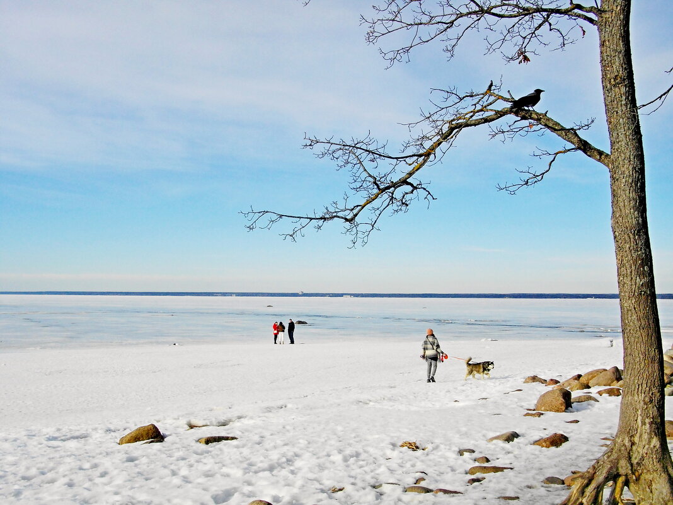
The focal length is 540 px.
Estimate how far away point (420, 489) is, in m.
6.617
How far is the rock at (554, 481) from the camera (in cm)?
660.2
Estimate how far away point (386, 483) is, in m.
6.883
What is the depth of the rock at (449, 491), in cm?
648.8
